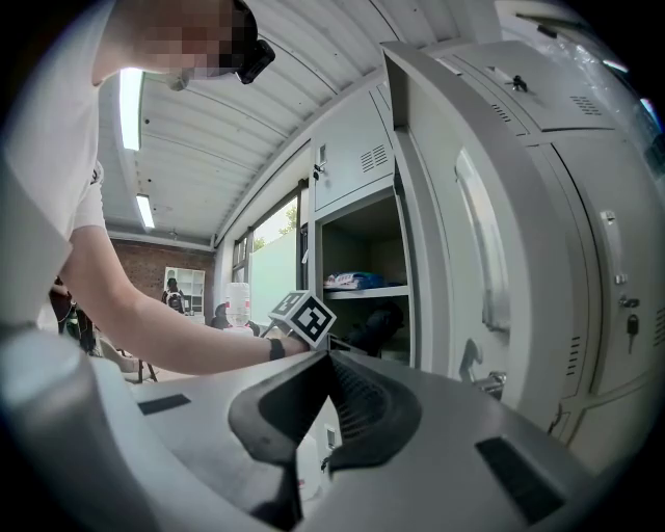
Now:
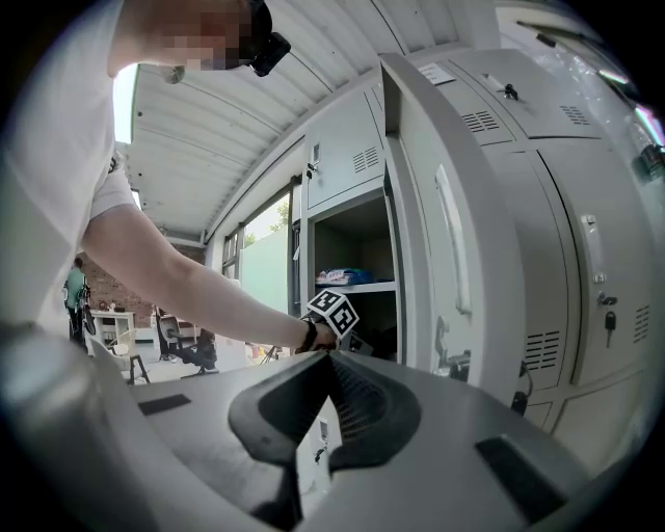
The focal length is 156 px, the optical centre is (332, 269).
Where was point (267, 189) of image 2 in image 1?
[275, 193]
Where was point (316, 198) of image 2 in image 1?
[323, 200]
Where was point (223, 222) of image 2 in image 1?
[233, 227]
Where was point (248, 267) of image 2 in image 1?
[258, 271]
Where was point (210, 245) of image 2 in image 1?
[220, 249]
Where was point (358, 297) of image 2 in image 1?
[369, 302]
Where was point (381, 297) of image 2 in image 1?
[394, 302]
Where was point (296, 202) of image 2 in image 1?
[304, 205]
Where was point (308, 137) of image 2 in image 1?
[314, 140]
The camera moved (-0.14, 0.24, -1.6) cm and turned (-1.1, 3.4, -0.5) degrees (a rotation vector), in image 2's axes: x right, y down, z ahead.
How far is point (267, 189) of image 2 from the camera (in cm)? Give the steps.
Same point in image 1: (275, 193)
Lens distortion: too large to triangulate
Depth by eye ≈ 191.2 cm
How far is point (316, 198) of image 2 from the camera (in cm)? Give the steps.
Same point in image 1: (323, 200)
Lens distortion: small
Without the rotation = (323, 200) rotated by (1.1, -3.4, 0.5) degrees = (314, 196)
Disparity in x = 314 − 316 = -2 px, too small to triangulate
Depth by eye ≈ 44.2 cm
